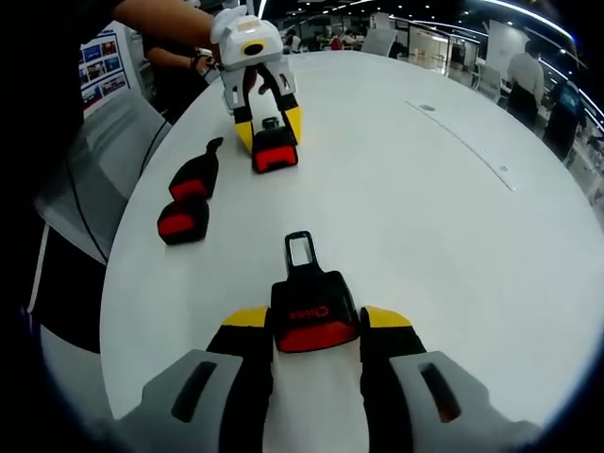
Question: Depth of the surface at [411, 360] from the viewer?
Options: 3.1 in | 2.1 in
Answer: 2.1 in

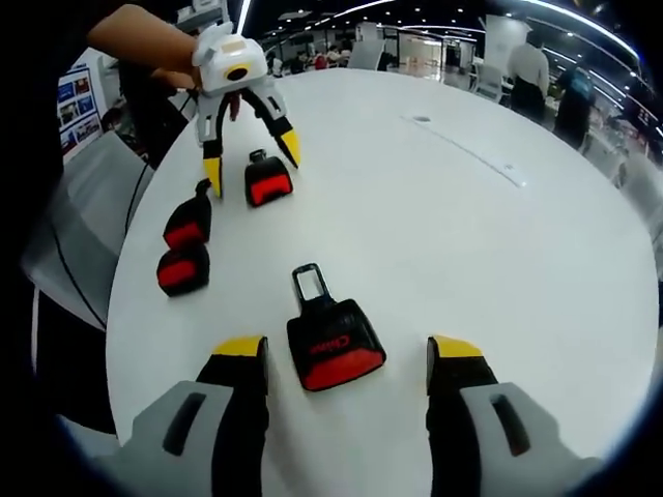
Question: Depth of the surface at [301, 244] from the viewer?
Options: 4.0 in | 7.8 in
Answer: 7.8 in

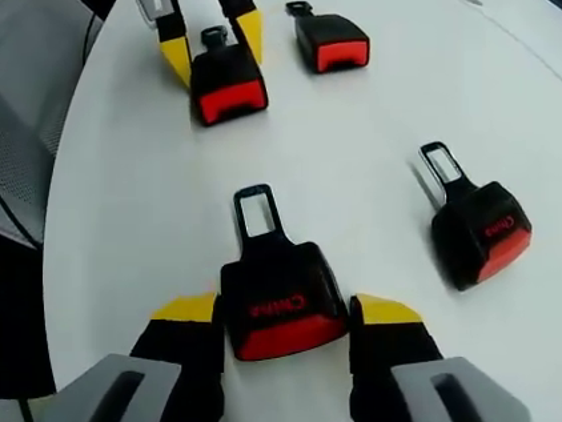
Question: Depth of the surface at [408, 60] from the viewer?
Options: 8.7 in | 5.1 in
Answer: 8.7 in

